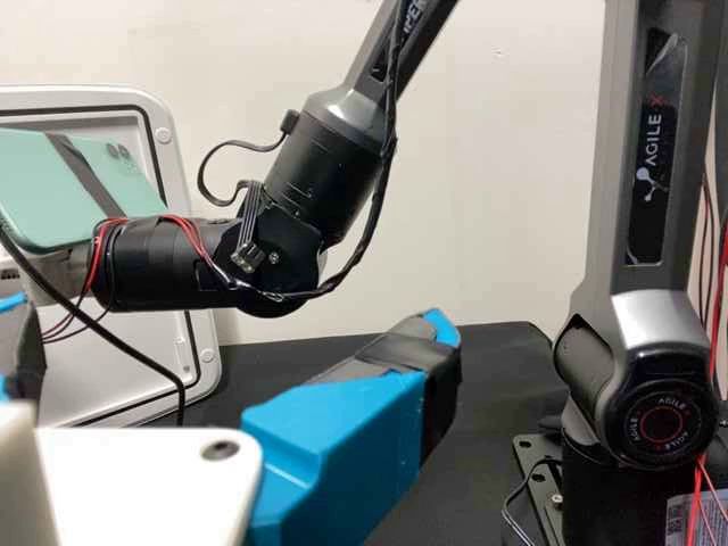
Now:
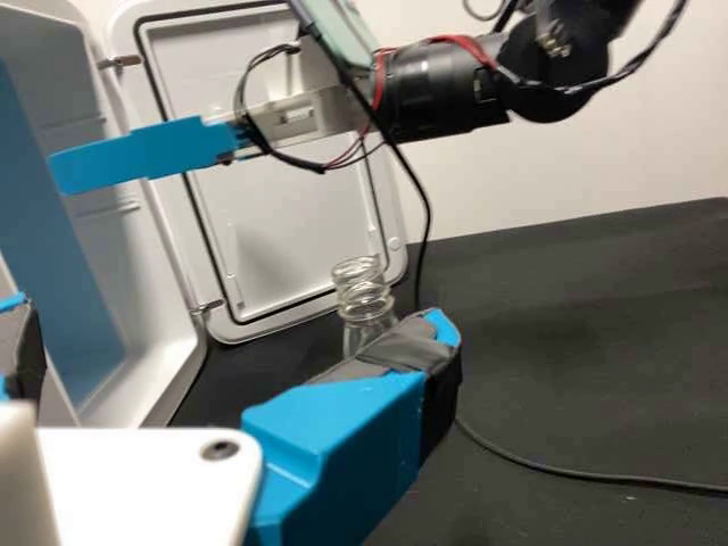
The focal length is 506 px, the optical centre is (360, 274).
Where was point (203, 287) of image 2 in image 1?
out of view
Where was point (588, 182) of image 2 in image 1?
[410, 298]
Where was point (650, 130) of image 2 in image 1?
[461, 256]
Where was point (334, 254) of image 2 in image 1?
[134, 368]
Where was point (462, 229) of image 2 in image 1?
[293, 333]
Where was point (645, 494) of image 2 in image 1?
out of view
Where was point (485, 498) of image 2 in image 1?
out of view
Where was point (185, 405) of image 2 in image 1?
out of view
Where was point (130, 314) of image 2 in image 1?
out of view
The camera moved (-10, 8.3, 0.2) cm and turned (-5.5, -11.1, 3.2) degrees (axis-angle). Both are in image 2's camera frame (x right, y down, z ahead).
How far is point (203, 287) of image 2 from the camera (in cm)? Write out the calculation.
Match in image 1: out of view, so can't triangulate
Estimated depth ≈ 55.5 cm
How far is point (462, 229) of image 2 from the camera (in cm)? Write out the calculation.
Match in image 1: (293, 333)
Lens distortion: small
Without the rotation = (293, 333) rotated by (5.5, 11.1, -3.2) degrees = (394, 285)
Disparity in x = 394 - 462 = -68 px
Pixels from centre = 394 - 360 = 34 px
Depth = (focal length * move right - pixels from centre * move ahead) / disparity = (506 * (-10) - 34 * 0.2) / (-68) = (-5060 - 6.8) / (-68) = -5066.8 / (-68) = 74.5 cm
